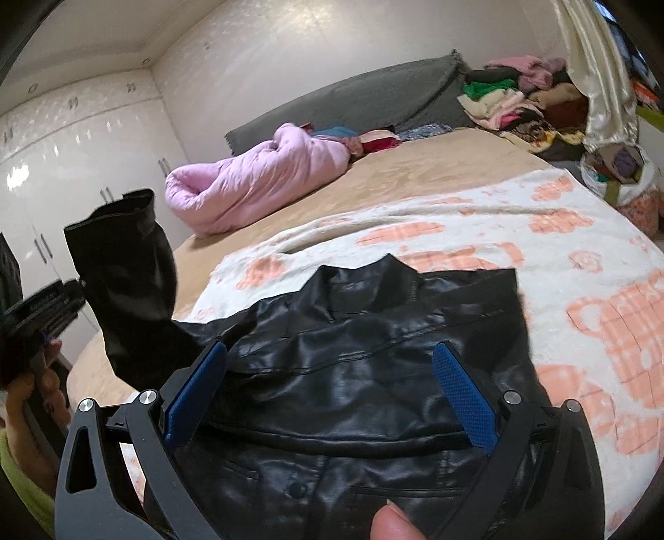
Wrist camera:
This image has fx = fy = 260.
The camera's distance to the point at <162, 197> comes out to two hundred twenty-three centimetres.
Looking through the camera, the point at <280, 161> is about ninety-nine centimetres away.
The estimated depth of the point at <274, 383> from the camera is twenty-eight centimetres.
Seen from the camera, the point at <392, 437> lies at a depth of eighteen centimetres.
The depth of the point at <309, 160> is one hundred seven centimetres.
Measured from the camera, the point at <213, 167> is one hundred fourteen centimetres away.
